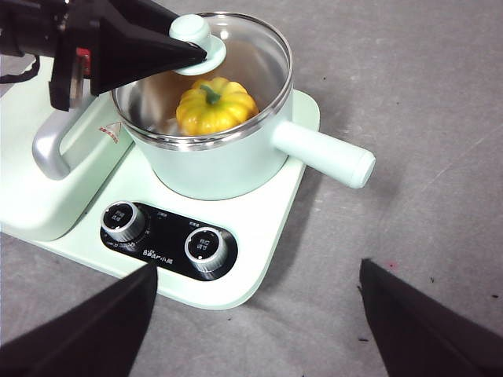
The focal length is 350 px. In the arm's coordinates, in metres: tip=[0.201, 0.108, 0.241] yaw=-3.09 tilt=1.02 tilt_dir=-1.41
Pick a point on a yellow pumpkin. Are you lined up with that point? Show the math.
Yellow pumpkin: at (216, 106)
Spot straight below the gripper: below the picture
Offset right in the picture ≈ -0.058 m
Offset up in the picture ≈ 0.213 m
Picture right, in the arm's axes = (cos(yaw), sin(yaw)) = (cos(-3.09), sin(-3.09)) = (-0.999, -0.052)
Picture up, in the arm's axes = (-sin(yaw), cos(yaw)) = (0.052, -0.999)
Move = offset right × picture right + offset up × picture up = -0.058 × (-0.999, -0.052) + 0.213 × (0.052, -0.999) = (0.069, -0.210) m
Target = tip + move = (0.201, 0.108) + (0.069, -0.210) = (0.270, -0.102) m
Distance to move = √(0.069² + (-0.210)²) = 0.221 m
Lined up (within 0.02 m)? 0.221 ≥ 0.02, so no
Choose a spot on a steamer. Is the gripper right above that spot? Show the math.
Steamer: at (229, 168)
Spot straight below the gripper: below the picture
Offset right in the picture ≈ -0.044 m
Offset up in the picture ≈ 0.141 m
Picture right, in the arm's axes = (cos(yaw), sin(yaw)) = (cos(-3.09), sin(-3.09)) = (-0.999, -0.052)
Picture up, in the arm's axes = (-sin(yaw), cos(yaw)) = (0.052, -0.999)
Move = offset right × picture right + offset up × picture up = -0.044 × (-0.999, -0.052) + 0.141 × (0.052, -0.999) = (0.051, -0.139) m
Target = tip + move = (0.201, 0.108) + (0.051, -0.139) = (0.252, -0.031) m
Distance to move = √(0.051² + (-0.139)²) = 0.148 m
Lined up (within 0.02 m)? 0.148 ≥ 0.02, so no
